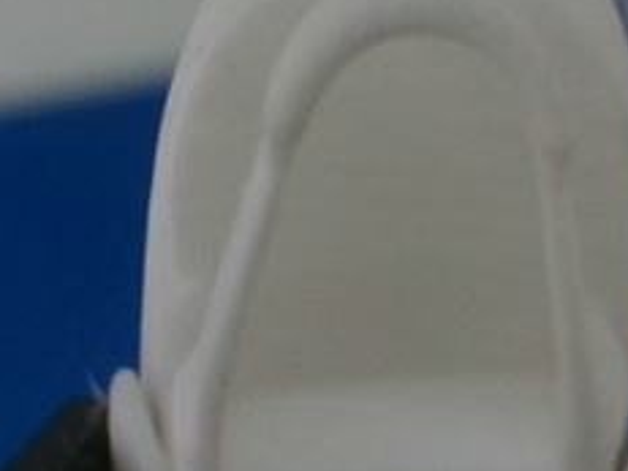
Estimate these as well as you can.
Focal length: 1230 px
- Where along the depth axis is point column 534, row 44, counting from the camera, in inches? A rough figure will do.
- Depth: 8 inches.
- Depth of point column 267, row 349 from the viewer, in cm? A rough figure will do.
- It's 14 centimetres away.
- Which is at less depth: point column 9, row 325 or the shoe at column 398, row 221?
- It looks like the shoe at column 398, row 221 is nearer.
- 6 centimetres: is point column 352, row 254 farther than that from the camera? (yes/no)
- yes
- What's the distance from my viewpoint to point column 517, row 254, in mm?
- Roughly 151 millimetres.
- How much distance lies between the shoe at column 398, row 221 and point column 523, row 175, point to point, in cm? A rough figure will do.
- About 2 centimetres apart.
